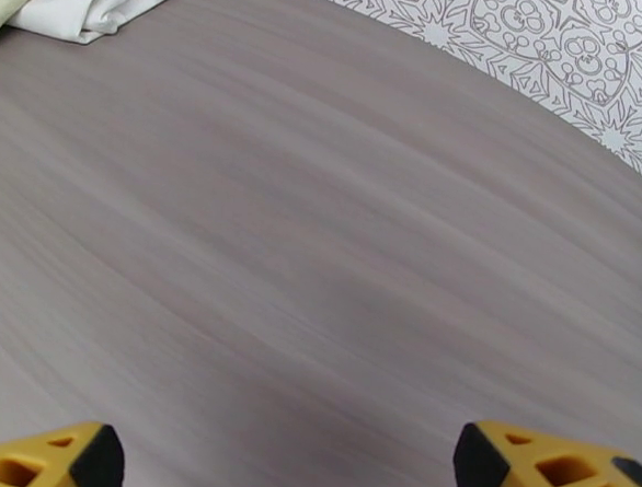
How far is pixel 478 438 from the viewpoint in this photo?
8.5 cm

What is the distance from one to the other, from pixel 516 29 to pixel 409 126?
20.6 centimetres

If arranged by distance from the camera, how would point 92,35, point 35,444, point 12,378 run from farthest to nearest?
point 92,35 → point 12,378 → point 35,444

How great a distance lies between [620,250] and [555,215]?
77 millimetres

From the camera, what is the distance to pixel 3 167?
0.26 m

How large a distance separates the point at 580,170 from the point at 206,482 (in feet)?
1.33

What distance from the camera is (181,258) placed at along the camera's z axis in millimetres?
250

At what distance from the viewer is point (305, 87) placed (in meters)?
0.36

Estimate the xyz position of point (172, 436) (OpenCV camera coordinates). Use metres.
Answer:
(-0.069, 0.091, 0.195)

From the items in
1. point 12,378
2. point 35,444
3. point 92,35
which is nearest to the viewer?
point 35,444

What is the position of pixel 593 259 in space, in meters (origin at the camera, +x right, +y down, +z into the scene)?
(0.221, 0.015, 0.324)

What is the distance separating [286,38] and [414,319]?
29.0 cm

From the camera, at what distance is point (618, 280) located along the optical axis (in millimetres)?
317

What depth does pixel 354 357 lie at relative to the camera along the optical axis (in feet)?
0.78

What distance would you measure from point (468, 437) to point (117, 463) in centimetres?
7.7

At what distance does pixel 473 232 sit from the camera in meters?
0.31

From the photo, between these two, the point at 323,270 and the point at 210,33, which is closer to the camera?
the point at 323,270

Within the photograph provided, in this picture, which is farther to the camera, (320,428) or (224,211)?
(224,211)

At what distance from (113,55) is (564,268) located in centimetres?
40.8

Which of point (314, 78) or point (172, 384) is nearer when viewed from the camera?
point (172, 384)

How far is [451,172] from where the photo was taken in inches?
13.39

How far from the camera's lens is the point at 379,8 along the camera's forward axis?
48.3 cm

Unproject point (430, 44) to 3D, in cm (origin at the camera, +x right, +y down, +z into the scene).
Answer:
(12.1, -21.5, 46.0)
